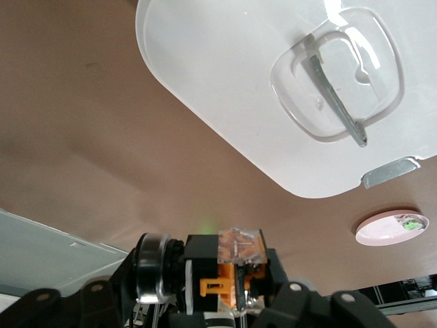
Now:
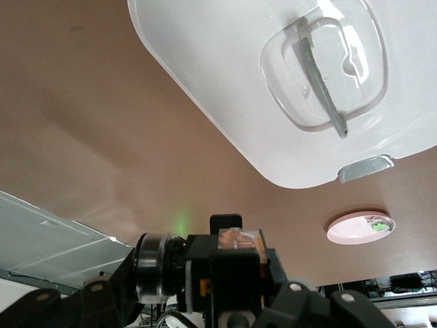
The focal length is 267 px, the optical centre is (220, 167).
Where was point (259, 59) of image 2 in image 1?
[269, 79]
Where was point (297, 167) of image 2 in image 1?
[318, 177]
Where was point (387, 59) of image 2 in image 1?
[401, 63]
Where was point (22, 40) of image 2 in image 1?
[43, 82]
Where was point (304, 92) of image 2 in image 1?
[318, 105]
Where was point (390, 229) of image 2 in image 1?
[423, 227]
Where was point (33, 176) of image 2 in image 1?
[61, 205]
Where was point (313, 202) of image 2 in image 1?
[337, 206]
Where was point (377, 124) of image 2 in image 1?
[398, 127]
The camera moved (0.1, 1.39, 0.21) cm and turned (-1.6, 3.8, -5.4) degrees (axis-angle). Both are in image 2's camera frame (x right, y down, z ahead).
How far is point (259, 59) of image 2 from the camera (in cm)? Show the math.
Same point in image 1: (269, 79)
Lens distortion: small
Corrected for the turn = (269, 79) rotated by (1.6, -3.8, 5.4) degrees = (260, 76)
Parallax in y = 76 − 59 = 17 px
Pixels from centre = 76 − 167 = -91 px
Depth = (focal length × move down − pixels from centre × move ahead) ÷ parallax = (267 × 1.39 − (-91) × 0.21) ÷ 17 = (371.13 − (-19.11)) ÷ 17 = 390.24 ÷ 17 = 23.0 cm
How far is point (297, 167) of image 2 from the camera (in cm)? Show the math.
Same point in image 1: (318, 177)
Lens distortion: small
Corrected for the turn = (318, 177) rotated by (1.6, -3.8, 5.4) degrees = (297, 178)
Parallax in y = 178 − 167 = 11 px
Pixels from centre = 178 − 167 = 11 px
Depth = (focal length × move down − pixels from centre × move ahead) ÷ parallax = (267 × 1.39 − 11 × 0.21) ÷ 11 = (371.13 − 2.31) ÷ 11 = 368.82 ÷ 11 = 33.5 cm
